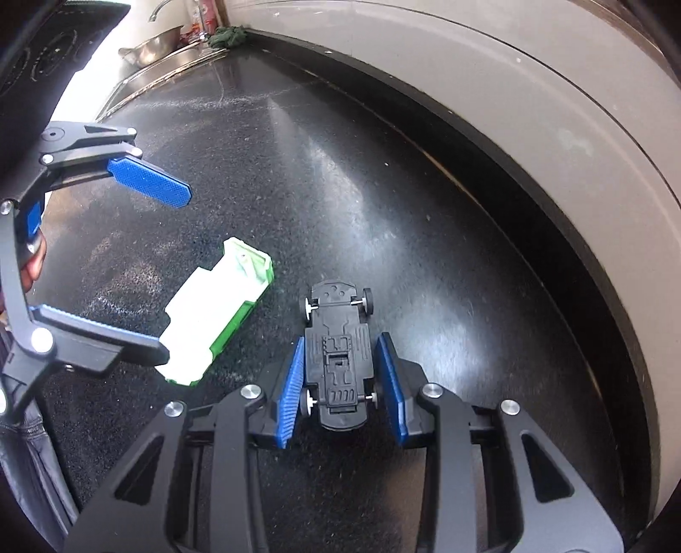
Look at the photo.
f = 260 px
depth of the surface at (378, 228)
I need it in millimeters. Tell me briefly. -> 154 millimetres.
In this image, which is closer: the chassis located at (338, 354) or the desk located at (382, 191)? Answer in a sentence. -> The chassis is nearer the lens.
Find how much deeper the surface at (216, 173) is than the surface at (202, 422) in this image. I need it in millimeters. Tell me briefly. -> 118 millimetres behind.
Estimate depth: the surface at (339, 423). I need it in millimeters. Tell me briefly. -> Close to 89 millimetres.
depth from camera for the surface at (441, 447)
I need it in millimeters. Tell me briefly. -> 51 millimetres, roughly.
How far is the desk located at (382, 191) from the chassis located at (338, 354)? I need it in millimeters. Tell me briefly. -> Best guess: 113 millimetres.
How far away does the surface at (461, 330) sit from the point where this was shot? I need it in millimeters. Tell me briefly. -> 127 millimetres.
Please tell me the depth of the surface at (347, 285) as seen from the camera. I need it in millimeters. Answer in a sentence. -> Its depth is about 130 millimetres.
